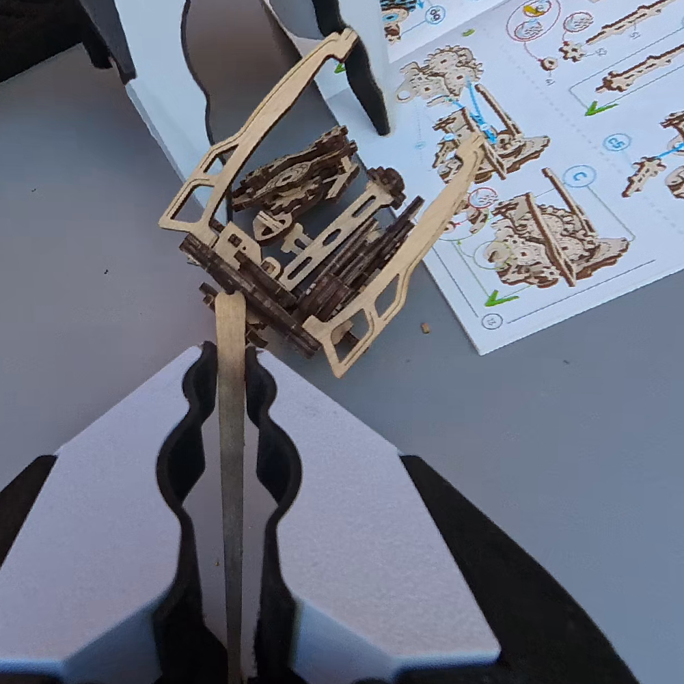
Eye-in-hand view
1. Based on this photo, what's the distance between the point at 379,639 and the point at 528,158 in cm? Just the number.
21
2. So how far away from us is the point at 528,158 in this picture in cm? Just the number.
23
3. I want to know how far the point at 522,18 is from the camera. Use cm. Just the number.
27
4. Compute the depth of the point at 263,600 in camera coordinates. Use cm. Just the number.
8
